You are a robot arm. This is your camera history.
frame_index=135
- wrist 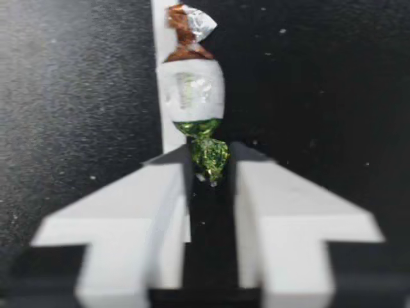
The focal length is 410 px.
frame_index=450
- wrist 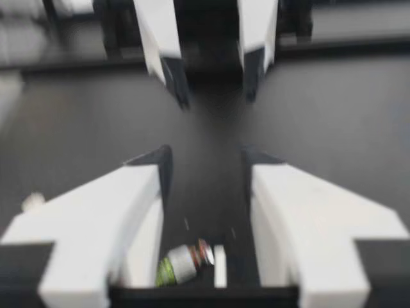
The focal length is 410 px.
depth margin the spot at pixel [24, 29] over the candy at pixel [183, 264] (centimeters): 39.4
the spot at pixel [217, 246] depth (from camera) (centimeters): 40.1
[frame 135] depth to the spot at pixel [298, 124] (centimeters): 14.8
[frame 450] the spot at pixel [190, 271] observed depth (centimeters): 38.4
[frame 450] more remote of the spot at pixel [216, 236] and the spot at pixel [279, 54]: spot at pixel [279, 54]
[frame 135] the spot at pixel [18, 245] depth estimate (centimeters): 16.1
